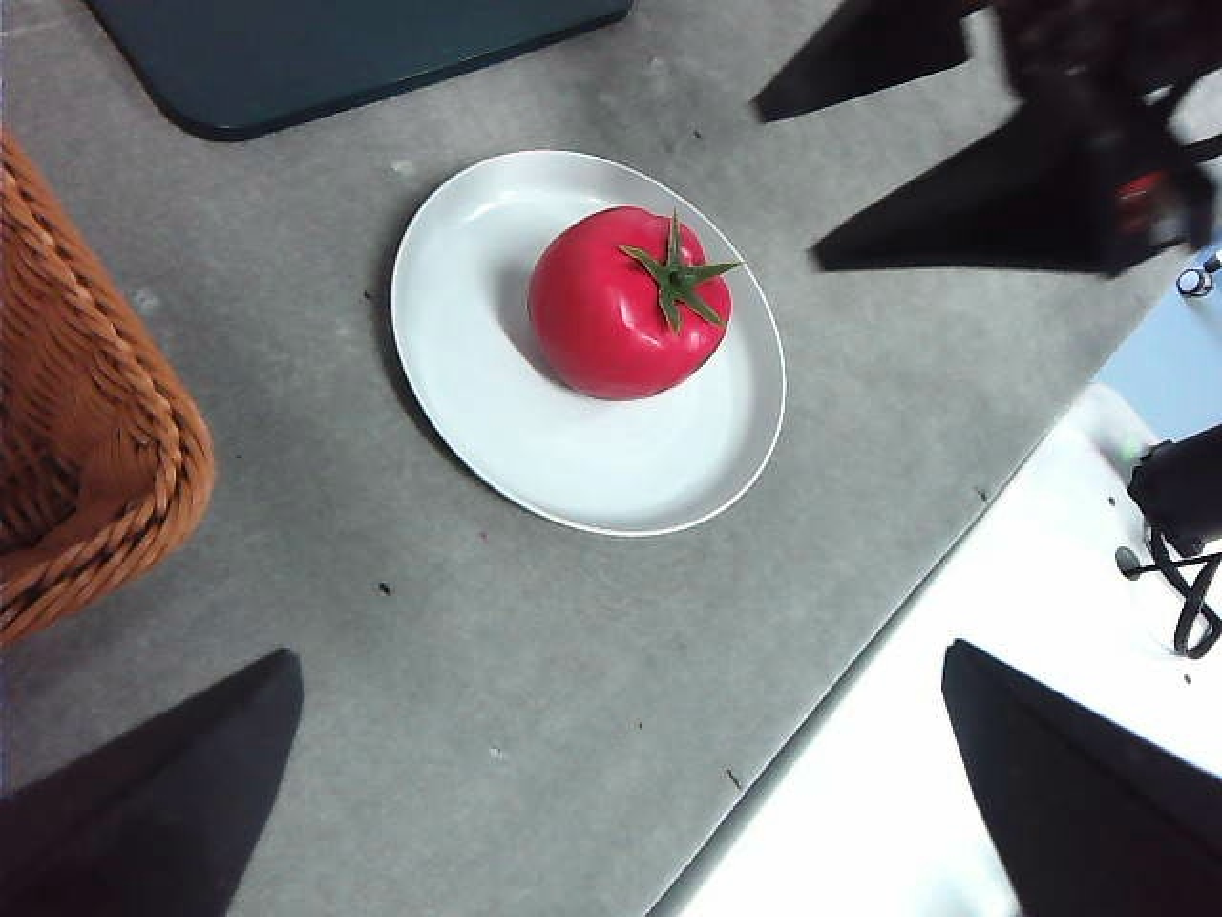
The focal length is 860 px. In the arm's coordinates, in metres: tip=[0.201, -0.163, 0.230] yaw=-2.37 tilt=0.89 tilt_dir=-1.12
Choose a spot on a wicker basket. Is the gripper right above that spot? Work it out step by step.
Wicker basket: pixel (107, 469)
Going straight down, the gripper lands at: (406, 809)
Offset right in the picture: about -0.106 m
Offset up in the picture: about 0.088 m
Picture right, in the arm's axes = (cos(yaw), sin(yaw)) = (cos(-2.37), sin(-2.37)) = (-0.717, -0.697)
Picture up, in the arm's axes = (-sin(yaw), cos(yaw)) = (0.697, -0.717)
Move = offset right * picture right + offset up * picture up = -0.106 * (-0.717, -0.697) + 0.088 * (0.697, -0.717) = (0.137, 0.011) m
Goal = tip + move = (0.201, -0.163) + (0.137, 0.011) = (0.338, -0.152) m
Length of the move = sqrt(0.137^2 + 0.011^2) = 0.137 m
Lined up (within 0.02 m)? 0.137 >= 0.02, so no
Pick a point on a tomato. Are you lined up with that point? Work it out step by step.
Tomato: pixel (625, 300)
Going straight down, the gripper lands at: (406, 809)
Offset right in the picture: about 0.053 m
Offset up in the picture: about 0.177 m
Picture right, in the arm's axes = (cos(yaw), sin(yaw)) = (cos(-2.37), sin(-2.37)) = (-0.717, -0.697)
Picture up, in the arm's axes = (-sin(yaw), cos(yaw)) = (0.697, -0.717)
Move = offset right * picture right + offset up * picture up = 0.053 * (-0.717, -0.697) + 0.177 * (0.697, -0.717) = (0.085, -0.164) m
Goal = tip + move = (0.201, -0.163) + (0.085, -0.164) = (0.286, -0.327) m
Length of the move = sqrt(0.085^2 + (-0.164)^2) = 0.185 m
Lined up (within 0.02 m)? 0.185 >= 0.02, so no
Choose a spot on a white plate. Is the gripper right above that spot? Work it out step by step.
White plate: pixel (652, 467)
Going straight down, the gripper lands at: (406, 809)
Offset right in the picture: about 0.091 m
Offset up in the picture: about 0.143 m
Picture right, in the arm's axes = (cos(yaw), sin(yaw)) = (cos(-2.37), sin(-2.37)) = (-0.717, -0.697)
Picture up, in the arm's axes = (-sin(yaw), cos(yaw)) = (0.697, -0.717)
Move = offset right * picture right + offset up * picture up = 0.091 * (-0.717, -0.697) + 0.143 * (0.697, -0.717) = (0.034, -0.166) m
Goal = tip + move = (0.201, -0.163) + (0.034, -0.166) = (0.235, -0.329) m
Length of the move = sqrt(0.034^2 + (-0.166)^2) = 0.169 m
Lined up (within 0.02 m)? 0.169 >= 0.02, so no
